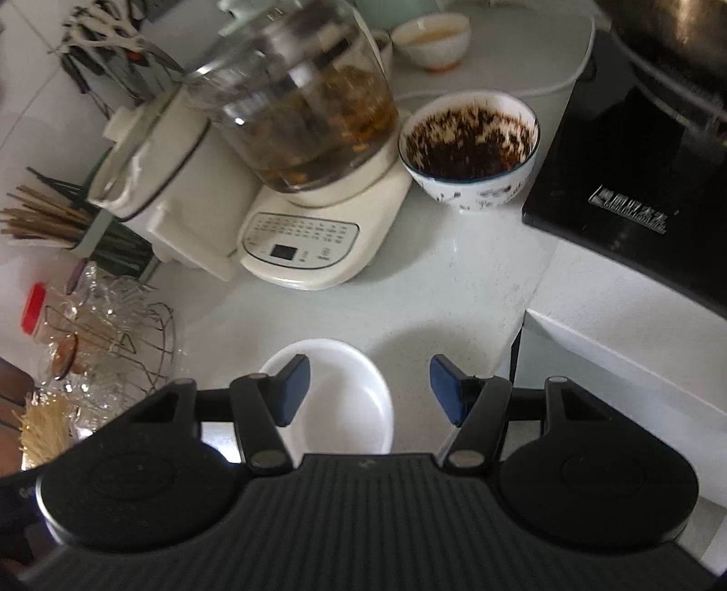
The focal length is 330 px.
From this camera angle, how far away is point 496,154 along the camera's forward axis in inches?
11.22

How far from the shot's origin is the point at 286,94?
0.694 feet

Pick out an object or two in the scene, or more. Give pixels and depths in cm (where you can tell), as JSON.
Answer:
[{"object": "small cup bowl", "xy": [432, 38]}, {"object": "black induction cooker", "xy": [636, 181], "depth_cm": 22.1}]

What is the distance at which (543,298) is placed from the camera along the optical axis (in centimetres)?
23.0

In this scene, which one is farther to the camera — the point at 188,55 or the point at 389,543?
the point at 188,55

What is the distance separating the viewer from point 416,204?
0.315 m

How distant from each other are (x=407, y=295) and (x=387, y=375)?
6.8 centimetres

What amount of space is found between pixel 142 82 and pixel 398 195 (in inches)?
16.03

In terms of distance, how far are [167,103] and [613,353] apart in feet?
1.453

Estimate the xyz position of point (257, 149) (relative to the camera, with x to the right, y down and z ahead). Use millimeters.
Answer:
(-92, -109, 256)

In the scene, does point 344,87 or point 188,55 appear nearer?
point 344,87

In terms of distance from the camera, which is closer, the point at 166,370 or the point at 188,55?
the point at 166,370

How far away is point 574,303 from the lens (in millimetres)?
218

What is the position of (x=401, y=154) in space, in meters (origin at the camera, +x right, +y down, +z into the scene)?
(0.029, -0.102, 0.259)

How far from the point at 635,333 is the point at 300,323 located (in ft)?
0.945

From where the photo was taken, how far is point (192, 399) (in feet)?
0.246

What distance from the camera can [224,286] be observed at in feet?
1.217

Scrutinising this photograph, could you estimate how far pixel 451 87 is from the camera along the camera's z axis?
38.0 cm
